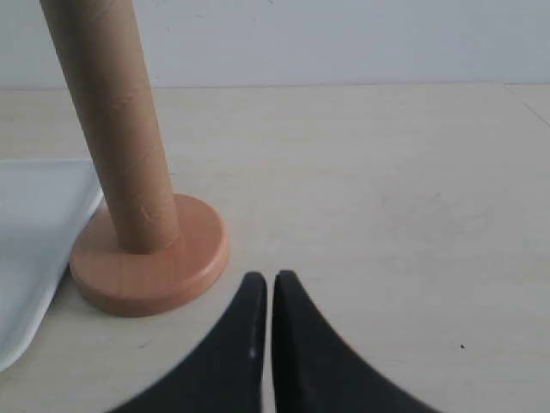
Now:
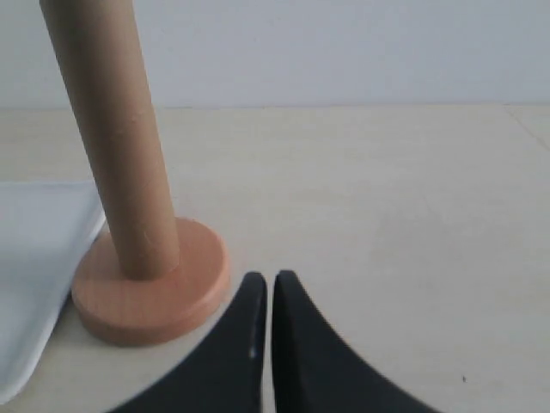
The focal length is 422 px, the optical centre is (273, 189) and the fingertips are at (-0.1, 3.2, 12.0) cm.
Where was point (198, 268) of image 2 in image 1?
[196, 242]
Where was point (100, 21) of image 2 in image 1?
out of view
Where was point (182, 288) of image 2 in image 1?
[181, 261]
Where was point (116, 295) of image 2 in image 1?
[114, 268]
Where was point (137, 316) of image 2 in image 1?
[135, 287]
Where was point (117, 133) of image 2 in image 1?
[113, 109]
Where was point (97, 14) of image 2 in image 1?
out of view
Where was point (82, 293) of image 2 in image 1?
[80, 266]
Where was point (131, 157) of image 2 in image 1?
[128, 132]
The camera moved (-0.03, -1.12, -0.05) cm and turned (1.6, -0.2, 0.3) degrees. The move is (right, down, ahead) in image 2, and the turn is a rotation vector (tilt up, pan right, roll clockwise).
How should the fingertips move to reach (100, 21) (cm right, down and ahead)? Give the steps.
Same point in image 1: out of view, so can't triangulate
Depth ≈ 23.3 cm
Right of the camera ≈ -9.4 cm
Down from the camera ≈ -9.2 cm
Offset = (right, down, depth) - fingertips = (-9.4, -9.2, 23.3) - (-0.1, 3.2, 12.0) = (-9.3, -12.4, 11.3) cm
Between the fingers? no
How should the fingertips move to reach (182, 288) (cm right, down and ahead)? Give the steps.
Same point in image 1: (181, 261)
Lens distortion: small
With the camera's turn undone = (181, 261) rotated by (-1.6, 0.2, -0.3) degrees = (182, 274)
Parallax in y = 274 - 288 = -14 px
Pixels from centre = 274 - 189 = 85 px
Depth = (focal length · move down - pixels from centre · move ahead) / parallax = (422 · (-1.12) - 85 · (-0.05)) / (-14) = (-472.64 - (-4.25)) / (-14) = -468.39 / (-14) = 33.5 cm
Right of the camera = (x - centre x) · depth / focal length = (182 - 273) · 33.5 / 422 = -7.2 cm
Down from the camera = (y - centre y) · depth / focal length = (288 - 189) · 33.5 / 422 = 7.9 cm
Offset = (right, down, depth) - fingertips = (-7.2, 7.9, 33.5) - (-0.1, 3.2, 12.0) = (-7.1, 4.7, 21.5) cm
Between the fingers? no
